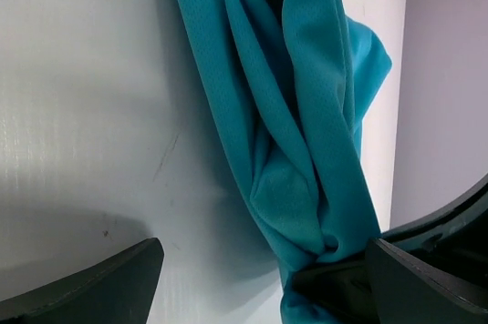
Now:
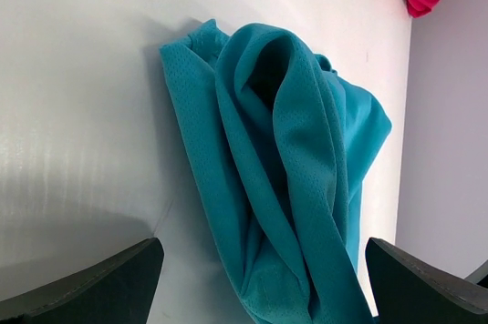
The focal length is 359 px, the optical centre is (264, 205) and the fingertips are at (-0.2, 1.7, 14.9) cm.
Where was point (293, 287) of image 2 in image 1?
[302, 189]
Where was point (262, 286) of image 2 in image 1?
[271, 189]
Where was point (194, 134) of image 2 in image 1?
[202, 38]
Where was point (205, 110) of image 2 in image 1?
[213, 15]
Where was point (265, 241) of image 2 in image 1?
[274, 148]
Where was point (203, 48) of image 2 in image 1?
out of view
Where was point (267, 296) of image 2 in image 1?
[276, 199]
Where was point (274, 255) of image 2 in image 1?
[282, 159]
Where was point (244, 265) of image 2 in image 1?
[253, 172]
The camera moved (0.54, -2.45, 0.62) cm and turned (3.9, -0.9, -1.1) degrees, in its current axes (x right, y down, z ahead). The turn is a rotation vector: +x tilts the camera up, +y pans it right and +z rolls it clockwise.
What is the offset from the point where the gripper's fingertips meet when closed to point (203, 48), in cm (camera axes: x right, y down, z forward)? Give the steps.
In image 1: out of view, so can't triangulate
Estimated depth ≈ 14.6 cm
Right of the camera = (x - centre x) × depth / focal length = (203 - 264) × 14.6 / 359 = -2.5 cm
Down from the camera = (y - centre y) × depth / focal length = (48 - 205) × 14.6 / 359 = -6.4 cm
From the fingertips = (right, down, depth) - fingertips = (-2.5, -6.4, 14.6) - (-0.2, 1.7, 14.9) = (-2.3, -8.1, -0.3) cm
Between the fingers? no
